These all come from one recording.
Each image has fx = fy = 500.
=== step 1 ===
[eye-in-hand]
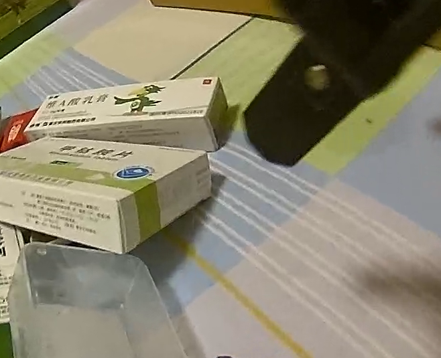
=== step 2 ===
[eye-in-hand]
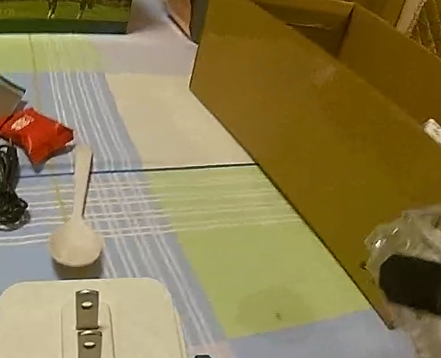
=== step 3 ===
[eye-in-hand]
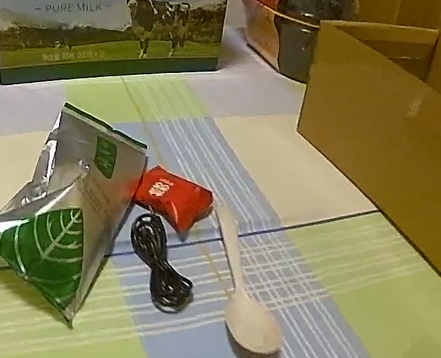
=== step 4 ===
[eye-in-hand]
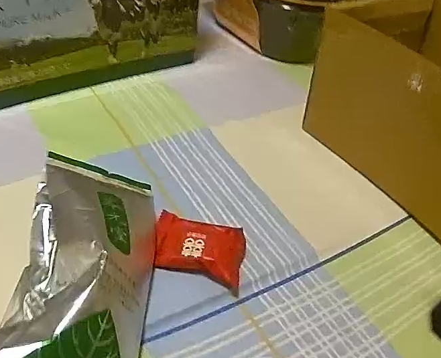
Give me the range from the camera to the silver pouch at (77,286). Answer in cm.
About 25.4 cm.
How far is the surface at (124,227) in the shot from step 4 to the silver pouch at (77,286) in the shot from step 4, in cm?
They're about 6.0 cm apart.
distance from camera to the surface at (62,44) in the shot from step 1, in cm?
50.5 cm or so.
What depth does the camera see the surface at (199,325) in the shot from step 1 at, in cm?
Roughly 20.0 cm from the viewpoint.
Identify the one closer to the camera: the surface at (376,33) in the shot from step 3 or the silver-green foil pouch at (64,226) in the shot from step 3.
the silver-green foil pouch at (64,226) in the shot from step 3
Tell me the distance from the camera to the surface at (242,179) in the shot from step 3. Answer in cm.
It's about 45.5 cm away.
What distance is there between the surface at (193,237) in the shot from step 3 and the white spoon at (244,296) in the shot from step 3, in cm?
roughly 7.1 cm
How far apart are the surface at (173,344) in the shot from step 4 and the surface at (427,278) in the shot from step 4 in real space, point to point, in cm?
Approximately 20.8 cm.
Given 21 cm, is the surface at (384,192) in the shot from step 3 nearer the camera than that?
No.
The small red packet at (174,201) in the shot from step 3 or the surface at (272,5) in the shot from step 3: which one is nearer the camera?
The small red packet at (174,201) in the shot from step 3 is in front.
